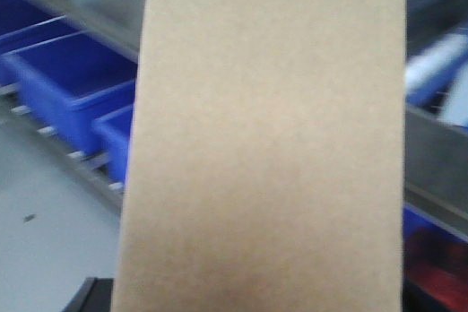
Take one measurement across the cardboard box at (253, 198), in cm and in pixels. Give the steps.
Actual size ≈ 5.3 cm
Edges: (124, 197), (401, 200)
Apparent size = √((401 − 124)² + (200 − 197)²) = 277 px
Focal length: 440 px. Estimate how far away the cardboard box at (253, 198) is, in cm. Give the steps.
Distance = focal length × actual size ÷ apparent size = 440 × 5.3 ÷ 277 = 8.4 cm
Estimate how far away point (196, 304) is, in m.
0.081
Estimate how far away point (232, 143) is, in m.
0.086
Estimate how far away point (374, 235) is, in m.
0.085
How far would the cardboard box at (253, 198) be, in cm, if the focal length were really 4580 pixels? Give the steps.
Distance = focal length × actual size ÷ apparent size = 4580 × 5.3 ÷ 277 = 87.6 cm
